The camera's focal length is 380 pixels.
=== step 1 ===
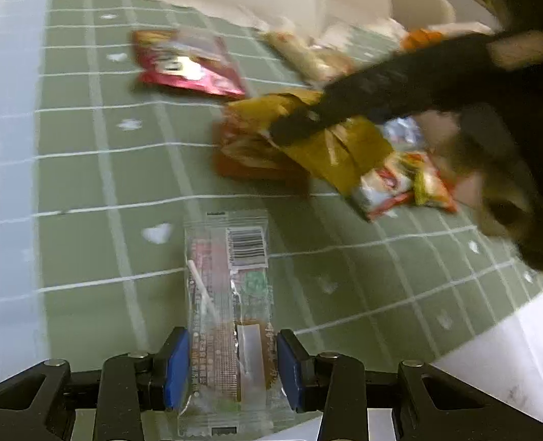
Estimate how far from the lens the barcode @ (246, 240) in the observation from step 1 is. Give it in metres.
about 0.17 m

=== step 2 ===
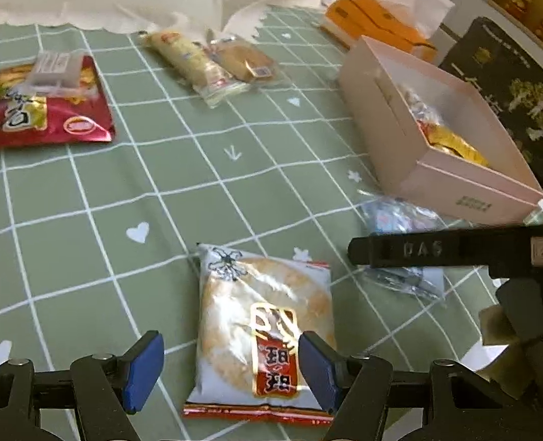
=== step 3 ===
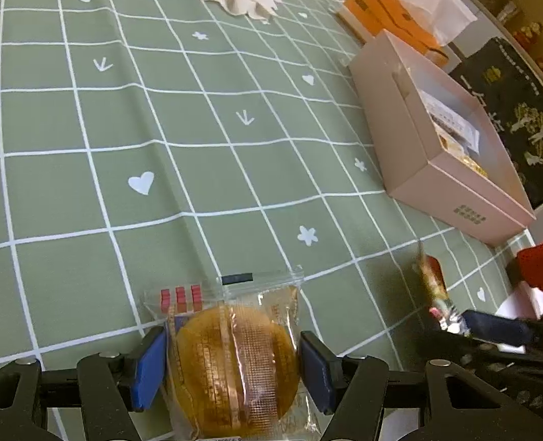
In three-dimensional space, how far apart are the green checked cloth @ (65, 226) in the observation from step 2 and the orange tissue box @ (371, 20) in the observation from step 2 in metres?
about 0.49 m

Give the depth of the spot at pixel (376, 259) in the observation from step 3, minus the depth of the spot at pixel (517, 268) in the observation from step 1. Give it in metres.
-0.10 m

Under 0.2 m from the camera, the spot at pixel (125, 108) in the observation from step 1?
nope

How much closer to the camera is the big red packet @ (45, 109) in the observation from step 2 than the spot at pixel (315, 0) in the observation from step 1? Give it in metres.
0.23 m

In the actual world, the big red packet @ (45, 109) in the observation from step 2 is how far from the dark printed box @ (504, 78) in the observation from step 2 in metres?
about 0.54 m

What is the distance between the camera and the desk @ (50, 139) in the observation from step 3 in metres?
about 0.18 m

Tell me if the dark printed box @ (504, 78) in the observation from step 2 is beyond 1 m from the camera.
nope

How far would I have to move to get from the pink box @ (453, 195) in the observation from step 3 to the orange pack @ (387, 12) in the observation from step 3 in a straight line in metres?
about 0.32 m

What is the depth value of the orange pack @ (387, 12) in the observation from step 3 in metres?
about 0.48 m

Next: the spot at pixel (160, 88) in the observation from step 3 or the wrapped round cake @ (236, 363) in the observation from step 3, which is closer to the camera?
the wrapped round cake @ (236, 363) in the observation from step 3

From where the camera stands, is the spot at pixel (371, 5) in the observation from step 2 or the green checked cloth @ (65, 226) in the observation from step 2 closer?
the green checked cloth @ (65, 226) in the observation from step 2

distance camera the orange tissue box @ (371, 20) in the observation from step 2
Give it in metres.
about 0.49 m

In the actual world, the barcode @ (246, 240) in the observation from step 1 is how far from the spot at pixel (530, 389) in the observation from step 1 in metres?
about 0.30 m

